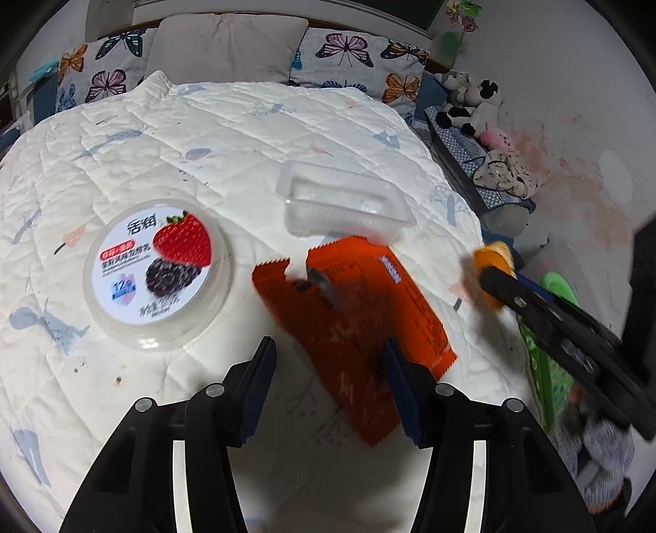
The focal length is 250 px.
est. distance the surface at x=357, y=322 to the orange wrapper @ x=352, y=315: 0.4 centimetres
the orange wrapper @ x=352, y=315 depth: 13.0 centimetres
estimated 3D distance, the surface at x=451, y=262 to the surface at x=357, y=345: 12.4 centimetres
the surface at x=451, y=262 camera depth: 19.5 centimetres
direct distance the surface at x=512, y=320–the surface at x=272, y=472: 22.5 centimetres
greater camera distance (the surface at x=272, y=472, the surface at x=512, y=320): the surface at x=512, y=320
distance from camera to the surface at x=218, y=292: 12.9 centimetres
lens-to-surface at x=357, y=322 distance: 12.9 centimetres
